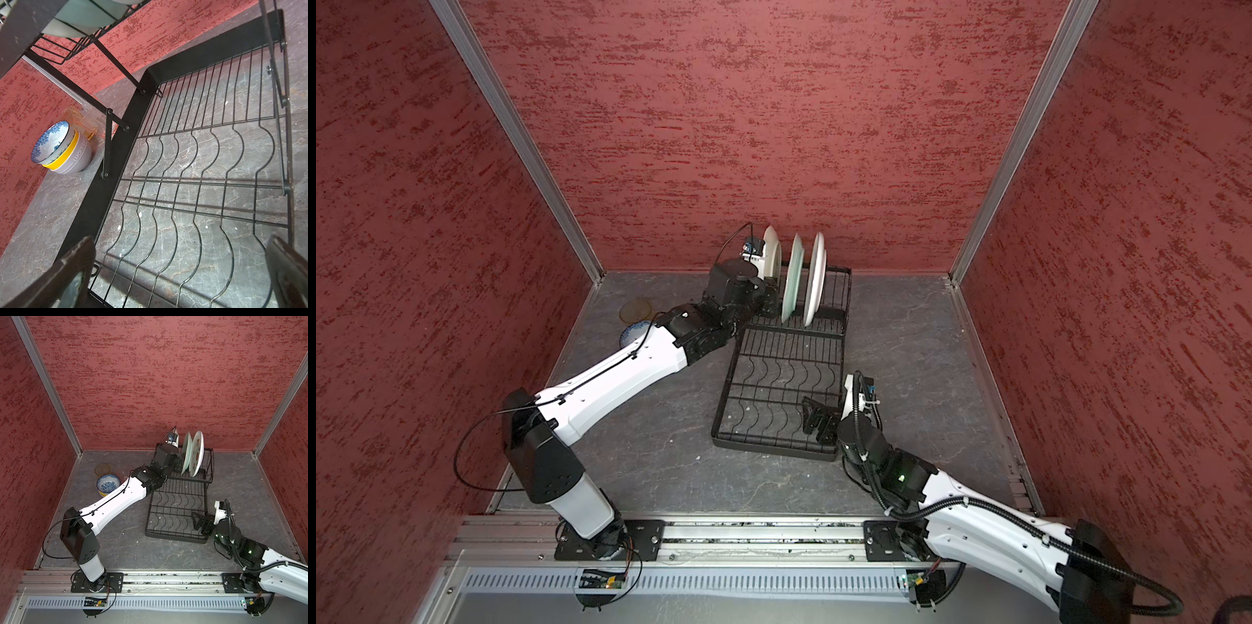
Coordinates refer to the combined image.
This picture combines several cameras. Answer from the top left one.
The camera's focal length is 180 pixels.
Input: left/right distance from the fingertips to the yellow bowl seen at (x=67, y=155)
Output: Left: 26.2 cm.
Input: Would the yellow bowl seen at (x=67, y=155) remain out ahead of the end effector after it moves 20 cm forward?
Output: Yes.
